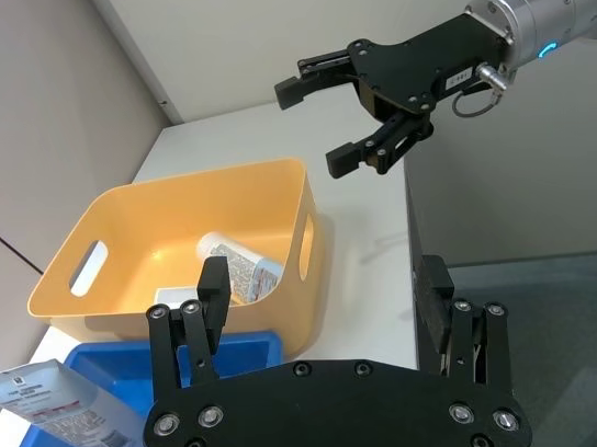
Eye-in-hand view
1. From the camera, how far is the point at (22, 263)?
0.639m
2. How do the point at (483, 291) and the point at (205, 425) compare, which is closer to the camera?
The point at (205, 425)
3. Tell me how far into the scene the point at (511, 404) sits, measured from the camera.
0.105m
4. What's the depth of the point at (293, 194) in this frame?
0.557m
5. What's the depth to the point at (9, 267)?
0.616m
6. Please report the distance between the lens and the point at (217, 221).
0.595m
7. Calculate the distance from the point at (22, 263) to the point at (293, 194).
0.420m
